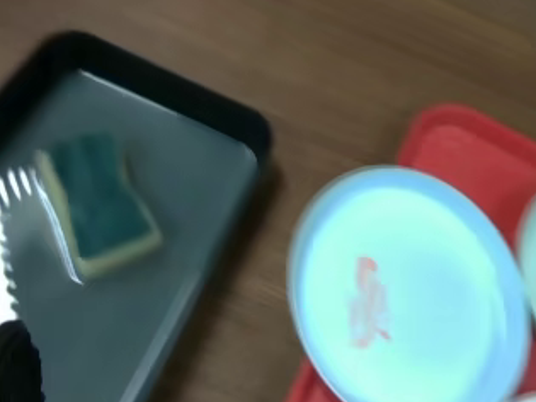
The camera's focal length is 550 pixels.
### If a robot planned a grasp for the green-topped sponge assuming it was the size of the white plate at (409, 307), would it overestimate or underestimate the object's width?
Overestimate.

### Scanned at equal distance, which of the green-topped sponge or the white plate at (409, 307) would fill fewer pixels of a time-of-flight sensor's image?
The green-topped sponge.

